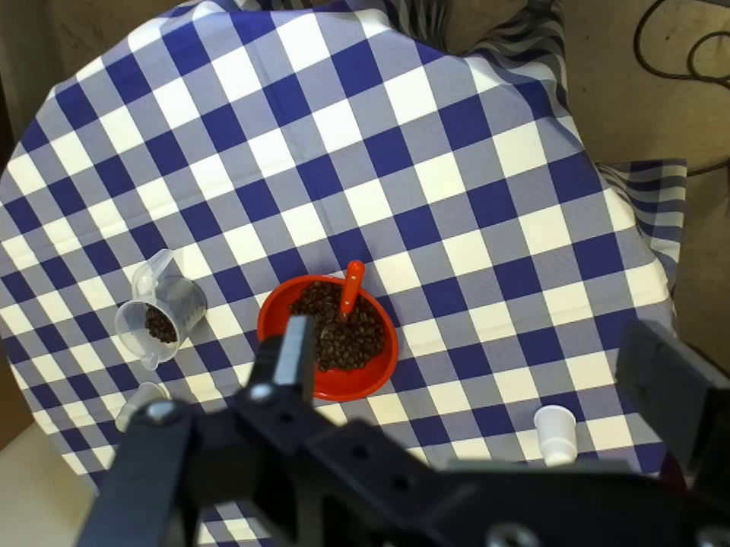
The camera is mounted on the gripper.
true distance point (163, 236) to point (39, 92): 116.2 centimeters
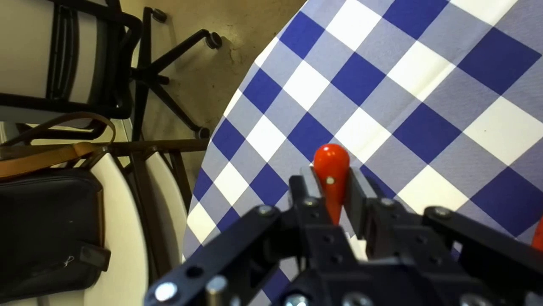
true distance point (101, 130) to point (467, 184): 112.3 centimeters
